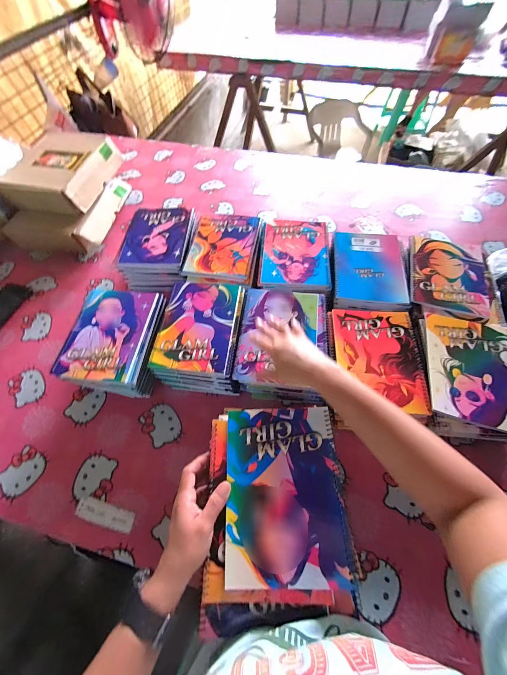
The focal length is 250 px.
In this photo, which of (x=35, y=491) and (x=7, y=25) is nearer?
(x=35, y=491)

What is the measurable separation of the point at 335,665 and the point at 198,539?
158 millimetres

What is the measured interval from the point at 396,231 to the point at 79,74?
1.526 m

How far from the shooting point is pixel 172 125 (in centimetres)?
181.9

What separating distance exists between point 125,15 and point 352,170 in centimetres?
114.2

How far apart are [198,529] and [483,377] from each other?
0.511m

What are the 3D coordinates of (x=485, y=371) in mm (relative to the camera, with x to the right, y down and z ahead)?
(405, 59, 443)

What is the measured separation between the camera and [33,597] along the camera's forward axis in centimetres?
101.5

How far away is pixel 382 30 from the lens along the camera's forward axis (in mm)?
1505

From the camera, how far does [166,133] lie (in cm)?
181.2

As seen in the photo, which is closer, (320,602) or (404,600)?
(320,602)

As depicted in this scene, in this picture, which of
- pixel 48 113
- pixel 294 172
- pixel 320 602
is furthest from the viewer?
pixel 48 113

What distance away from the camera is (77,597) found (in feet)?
3.096

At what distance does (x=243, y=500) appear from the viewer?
0.327 meters

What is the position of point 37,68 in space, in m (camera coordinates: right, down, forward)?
(-0.867, -1.082, 1.021)

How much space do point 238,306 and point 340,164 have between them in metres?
0.904

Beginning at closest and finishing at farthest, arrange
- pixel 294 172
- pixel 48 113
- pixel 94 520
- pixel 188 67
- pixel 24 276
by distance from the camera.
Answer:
pixel 94 520 → pixel 24 276 → pixel 294 172 → pixel 48 113 → pixel 188 67

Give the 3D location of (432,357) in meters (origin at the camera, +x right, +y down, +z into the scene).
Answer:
(0.319, 0.036, 0.454)

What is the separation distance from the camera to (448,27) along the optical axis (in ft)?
3.860

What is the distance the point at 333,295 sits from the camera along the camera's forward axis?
21.50 inches

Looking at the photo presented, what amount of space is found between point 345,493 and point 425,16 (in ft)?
7.882

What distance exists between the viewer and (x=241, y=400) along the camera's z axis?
21.01 inches

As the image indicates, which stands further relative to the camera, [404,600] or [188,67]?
[188,67]
